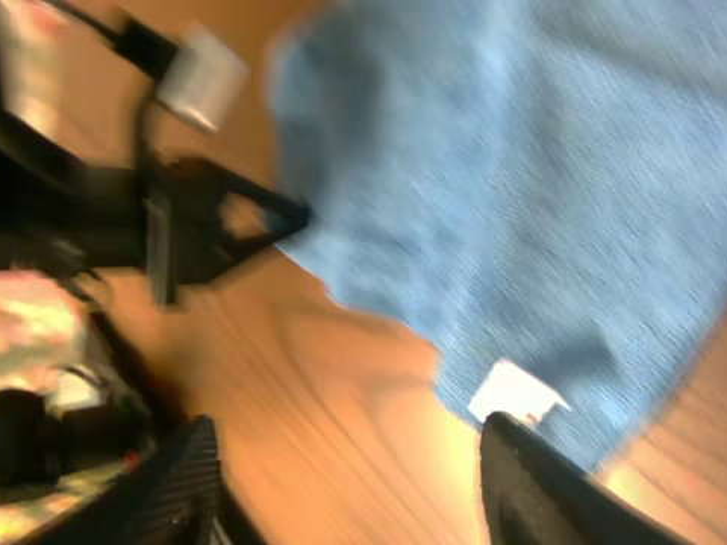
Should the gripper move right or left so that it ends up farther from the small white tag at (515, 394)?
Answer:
Left
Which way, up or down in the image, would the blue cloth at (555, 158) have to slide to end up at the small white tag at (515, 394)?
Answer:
Down
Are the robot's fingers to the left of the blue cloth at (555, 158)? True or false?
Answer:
True
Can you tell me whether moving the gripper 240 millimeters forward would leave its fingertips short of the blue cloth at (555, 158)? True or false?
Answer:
False
